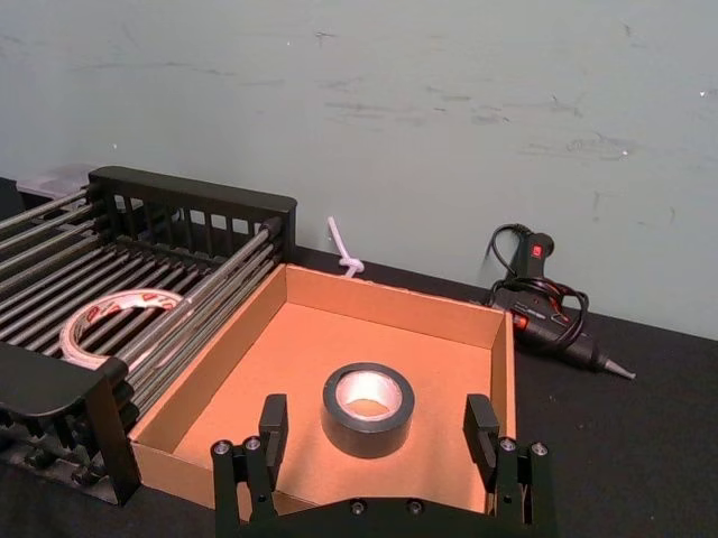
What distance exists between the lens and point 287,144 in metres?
0.463

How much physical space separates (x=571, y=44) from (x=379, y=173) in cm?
19.5

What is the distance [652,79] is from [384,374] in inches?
12.11

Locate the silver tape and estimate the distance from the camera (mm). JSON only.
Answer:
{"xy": [368, 406], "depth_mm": 307}

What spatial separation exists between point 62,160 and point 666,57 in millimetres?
680

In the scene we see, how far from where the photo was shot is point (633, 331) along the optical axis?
0.407 meters

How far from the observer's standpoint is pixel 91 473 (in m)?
0.237

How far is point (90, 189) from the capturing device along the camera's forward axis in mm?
414

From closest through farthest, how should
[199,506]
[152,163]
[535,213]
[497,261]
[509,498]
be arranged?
[509,498]
[199,506]
[535,213]
[497,261]
[152,163]

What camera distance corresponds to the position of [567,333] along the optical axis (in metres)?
0.347

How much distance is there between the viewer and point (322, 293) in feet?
1.290

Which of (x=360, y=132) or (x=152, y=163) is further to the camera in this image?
(x=152, y=163)

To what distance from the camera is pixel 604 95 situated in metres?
0.355

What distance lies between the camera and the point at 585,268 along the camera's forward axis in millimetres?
424

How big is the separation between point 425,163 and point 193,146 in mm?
269

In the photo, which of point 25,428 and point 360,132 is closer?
point 25,428

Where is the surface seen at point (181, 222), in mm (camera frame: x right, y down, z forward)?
(-204, -60, 498)

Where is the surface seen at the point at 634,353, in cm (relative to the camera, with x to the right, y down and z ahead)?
(23.6, 6.8, 37.9)
